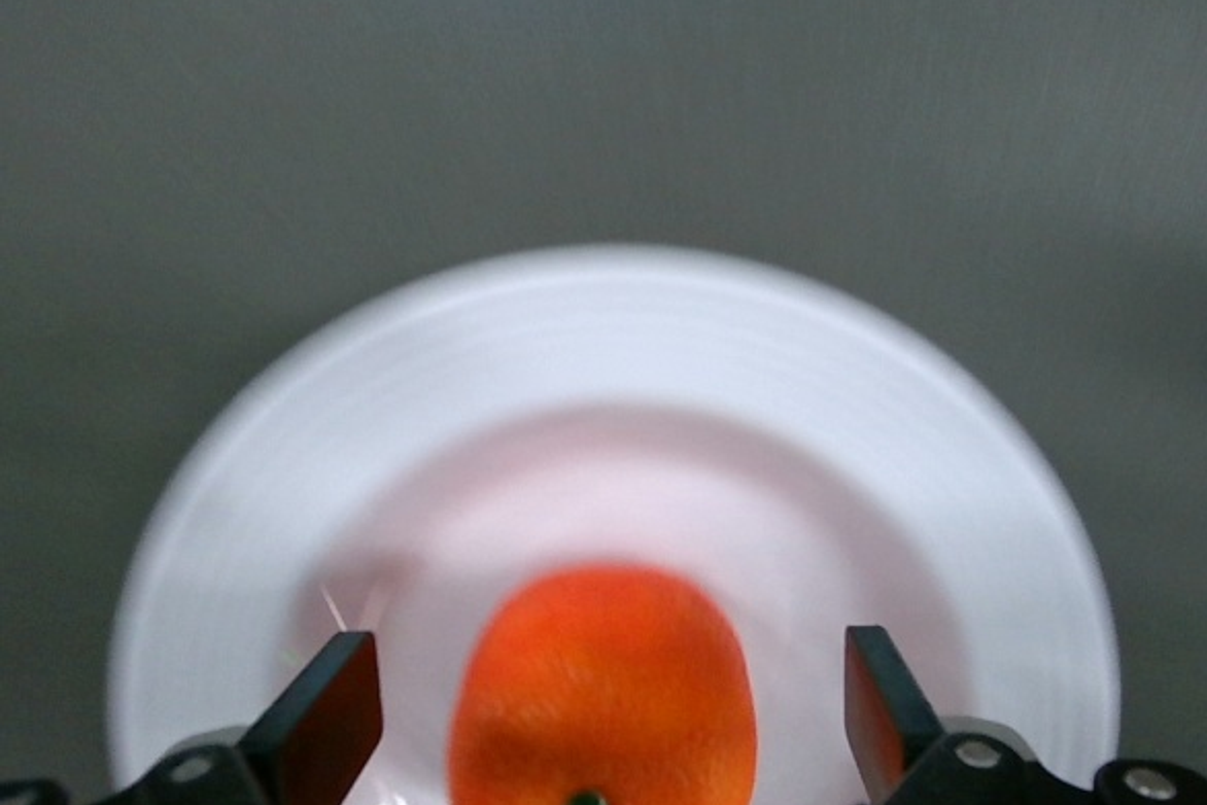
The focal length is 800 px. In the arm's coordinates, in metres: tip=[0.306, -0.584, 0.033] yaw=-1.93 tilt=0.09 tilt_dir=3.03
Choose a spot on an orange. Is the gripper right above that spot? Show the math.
Orange: at (602, 740)
Spot straight below the gripper: (615, 681)
Gap right in the picture ≈ -0.002 m
Gap up in the picture ≈ 0.000 m
Picture right, in the arm's axes = (cos(yaw), sin(yaw)) = (cos(-1.93), sin(-1.93)) = (-0.352, -0.936)
Picture up, in the arm's axes = (-sin(yaw), cos(yaw)) = (0.936, -0.352)
Move = gap right × picture right + gap up × picture up = -0.002 × (-0.352, -0.936) + 0.000 × (0.936, -0.352) = (0.001, 0.002) m
Goal = tip + move = (0.306, -0.584) + (0.001, 0.002) = (0.307, -0.582) m
Distance to move = √(0.001² + 0.002²) = 0.002 m
Lined up (within 0.02 m)? 0.002 < 0.02, so yes
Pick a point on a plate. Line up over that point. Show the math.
Plate: at (707, 416)
Spot straight below the gripper: (615, 681)
Gap right in the picture ≈ 0.021 m
Gap up in the picture ≈ 0.050 m
Picture right, in the arm's axes = (cos(yaw), sin(yaw)) = (cos(-1.93), sin(-1.93)) = (-0.352, -0.936)
Picture up, in the arm's axes = (-sin(yaw), cos(yaw)) = (0.936, -0.352)
Move = gap right × picture right + gap up × picture up = 0.021 × (-0.352, -0.936) + 0.050 × (0.936, -0.352) = (0.039, -0.037) m
Goal = tip + move = (0.306, -0.584) + (0.039, -0.037) = (0.345, -0.621) m
Distance to move = √(0.039² + (-0.037)²) = 0.054 m
Lined up already (within 0.02 m)? 0.054 ≥ 0.02, so no
